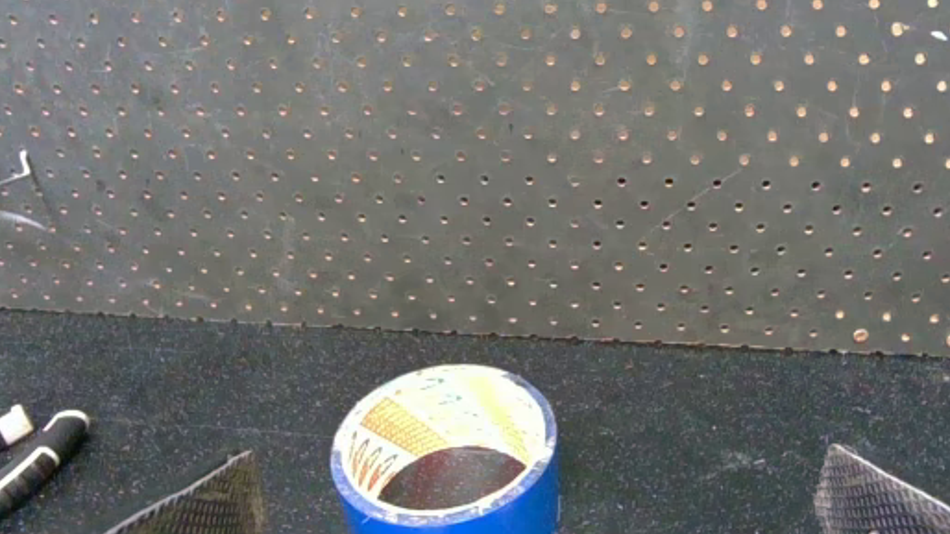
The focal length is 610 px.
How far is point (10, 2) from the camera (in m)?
0.341
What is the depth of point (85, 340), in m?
0.402
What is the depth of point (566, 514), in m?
0.270
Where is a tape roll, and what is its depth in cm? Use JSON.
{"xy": [442, 457], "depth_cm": 30.0}
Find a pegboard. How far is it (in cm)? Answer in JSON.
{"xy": [730, 139], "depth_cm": 31.6}
